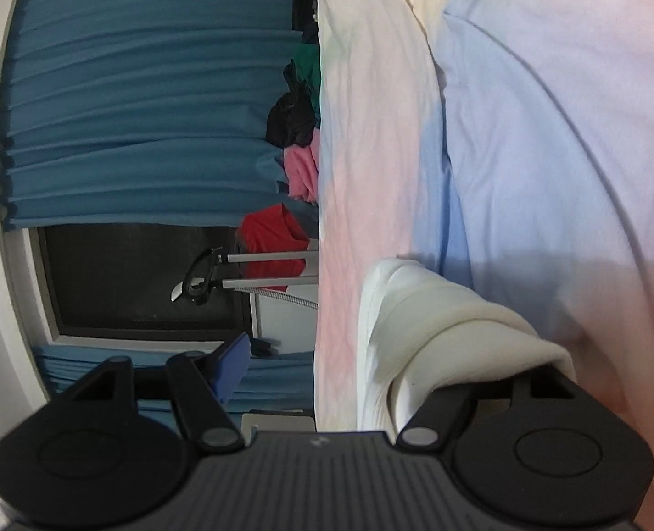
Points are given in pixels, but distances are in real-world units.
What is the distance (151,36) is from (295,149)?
1.044 metres

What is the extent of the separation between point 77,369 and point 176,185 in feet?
4.771

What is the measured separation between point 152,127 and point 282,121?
69.9 centimetres

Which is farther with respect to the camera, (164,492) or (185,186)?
(185,186)

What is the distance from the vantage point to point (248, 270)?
1456 millimetres

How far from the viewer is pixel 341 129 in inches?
18.57

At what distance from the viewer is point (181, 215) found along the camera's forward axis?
1593 mm

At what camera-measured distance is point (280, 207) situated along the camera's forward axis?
138.6 cm

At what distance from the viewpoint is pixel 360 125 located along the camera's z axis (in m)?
0.399

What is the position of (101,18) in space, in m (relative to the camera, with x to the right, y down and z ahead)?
(-1.244, -1.365, 1.212)

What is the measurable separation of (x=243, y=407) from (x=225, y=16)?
7.447ft

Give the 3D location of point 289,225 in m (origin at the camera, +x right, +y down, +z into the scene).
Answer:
(-0.154, -0.165, 1.422)

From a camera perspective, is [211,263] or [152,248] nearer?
[211,263]

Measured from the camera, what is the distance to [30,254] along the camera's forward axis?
1.563m

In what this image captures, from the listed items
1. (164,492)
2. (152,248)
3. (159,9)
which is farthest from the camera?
(152,248)

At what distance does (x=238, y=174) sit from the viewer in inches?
63.81

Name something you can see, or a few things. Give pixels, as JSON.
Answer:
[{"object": "dark window", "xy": [141, 276]}]

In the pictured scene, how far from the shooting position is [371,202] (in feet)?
1.244
